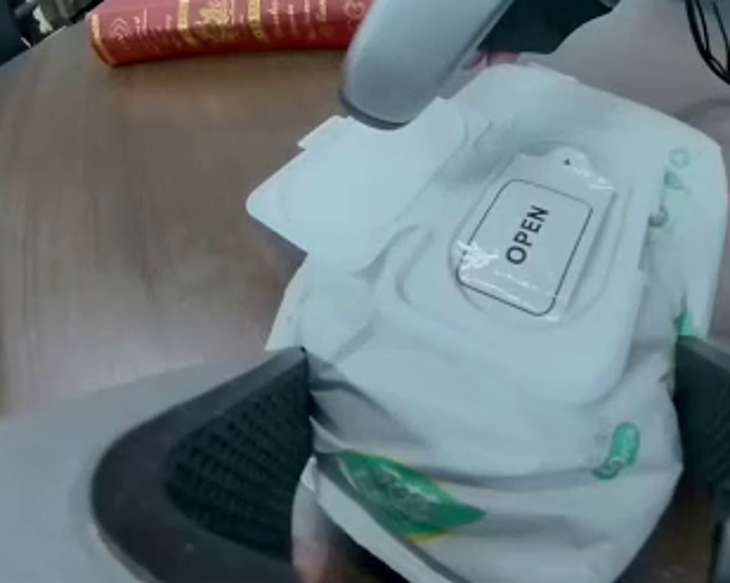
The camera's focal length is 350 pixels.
**Question:** Who's closer to the camera, the point at <575, 133> or the point at <598, 315>?
**Answer:** The point at <598, 315>

**Question:** Say the depth of the point at <374, 286>.
**Answer:** 101 mm

**Question:** Say the depth of the point at <698, 274>.
**Answer:** 83 mm

**Question:** How far back from the lens is the point at <303, 97>?
**Answer:** 202 mm

**Question:** Is the point at <369, 83> at less than 180 mm from the camera?
**Answer:** Yes

**Question:** Find the distance between the point at <698, 274> and the point at <598, 315>.
**Answer:** 47 mm

